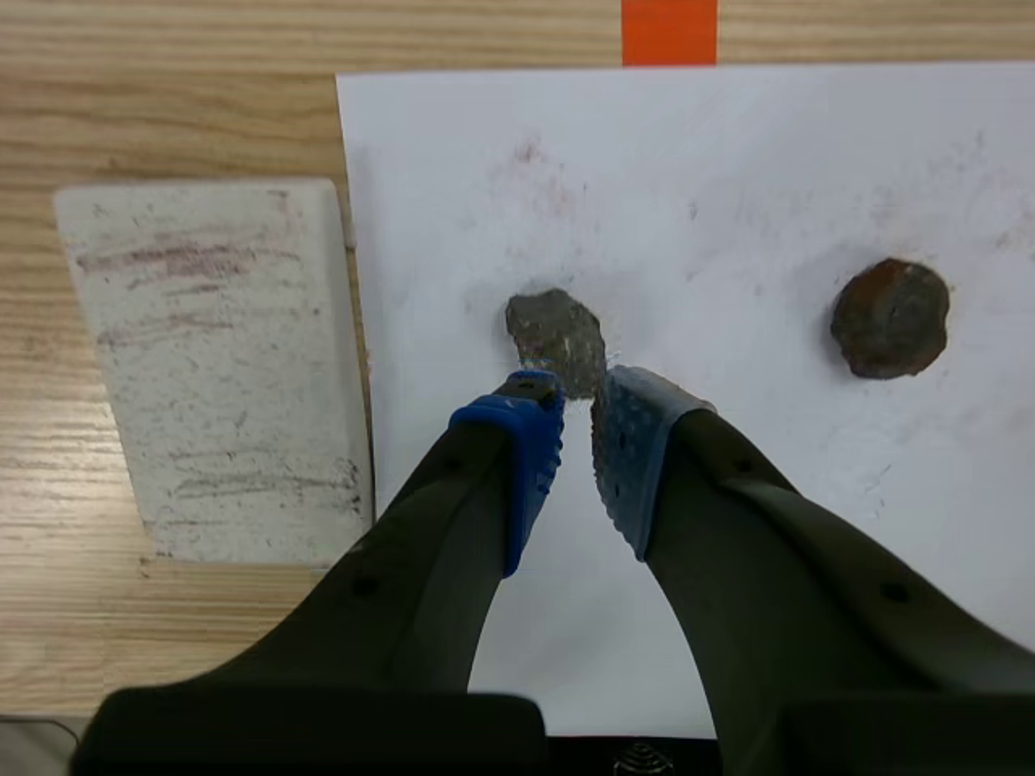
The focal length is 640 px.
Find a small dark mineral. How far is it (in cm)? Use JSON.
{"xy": [893, 307], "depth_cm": 13.8}
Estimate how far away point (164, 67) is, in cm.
13.7
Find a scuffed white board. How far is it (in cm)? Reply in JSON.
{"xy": [214, 282], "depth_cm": 14.2}
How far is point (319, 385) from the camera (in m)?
0.151
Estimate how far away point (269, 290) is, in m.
0.142
